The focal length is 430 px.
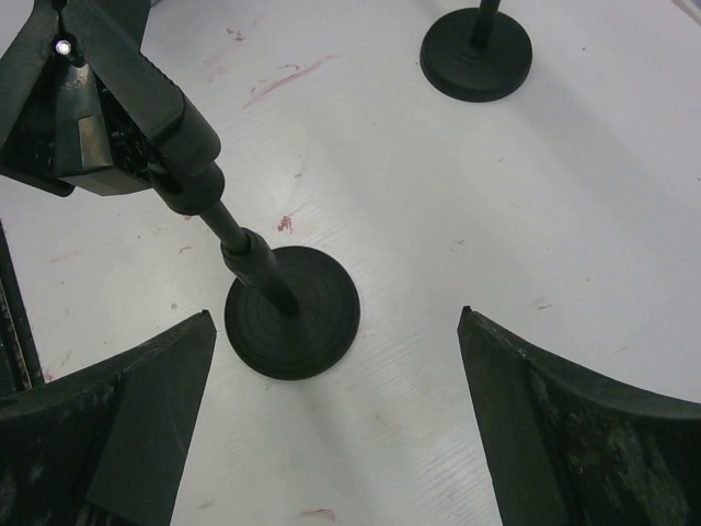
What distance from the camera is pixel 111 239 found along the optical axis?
1.270 feet

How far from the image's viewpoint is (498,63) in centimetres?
41.1

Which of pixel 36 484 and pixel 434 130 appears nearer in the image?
pixel 36 484

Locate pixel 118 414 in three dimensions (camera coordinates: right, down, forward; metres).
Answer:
(-0.049, 0.031, 0.088)

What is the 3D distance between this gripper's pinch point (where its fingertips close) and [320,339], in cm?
19.3

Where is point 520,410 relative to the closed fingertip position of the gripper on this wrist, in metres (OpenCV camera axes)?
(0.044, 0.013, -0.053)

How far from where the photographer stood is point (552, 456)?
81 mm

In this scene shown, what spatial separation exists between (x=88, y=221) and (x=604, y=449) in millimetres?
440

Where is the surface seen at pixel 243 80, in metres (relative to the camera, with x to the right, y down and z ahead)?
(-0.113, -0.190, 0.439)

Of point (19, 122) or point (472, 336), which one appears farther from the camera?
point (472, 336)

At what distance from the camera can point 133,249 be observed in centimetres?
38.3

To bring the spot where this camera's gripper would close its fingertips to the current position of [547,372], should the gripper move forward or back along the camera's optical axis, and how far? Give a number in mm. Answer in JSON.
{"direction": "back", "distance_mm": 59}

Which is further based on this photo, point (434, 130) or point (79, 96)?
point (434, 130)

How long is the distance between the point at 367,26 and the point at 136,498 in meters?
0.477

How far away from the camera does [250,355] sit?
338 millimetres

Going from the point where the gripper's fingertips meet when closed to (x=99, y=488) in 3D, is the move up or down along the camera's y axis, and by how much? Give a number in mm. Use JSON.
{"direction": "down", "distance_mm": 23}

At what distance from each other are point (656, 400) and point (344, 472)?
28.1cm

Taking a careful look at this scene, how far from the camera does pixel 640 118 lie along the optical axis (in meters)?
0.402

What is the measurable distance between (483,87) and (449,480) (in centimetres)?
34.3

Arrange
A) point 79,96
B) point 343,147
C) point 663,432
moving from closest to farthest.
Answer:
1. point 663,432
2. point 79,96
3. point 343,147

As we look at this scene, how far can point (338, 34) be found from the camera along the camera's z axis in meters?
0.453

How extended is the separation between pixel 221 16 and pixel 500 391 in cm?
50.8

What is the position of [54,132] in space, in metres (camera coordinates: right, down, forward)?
(-0.072, -0.032, 0.102)

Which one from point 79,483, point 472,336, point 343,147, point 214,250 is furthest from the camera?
point 343,147

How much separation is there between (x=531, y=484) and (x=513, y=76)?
406mm

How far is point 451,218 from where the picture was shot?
1.239 ft

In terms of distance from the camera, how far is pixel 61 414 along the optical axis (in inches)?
2.81
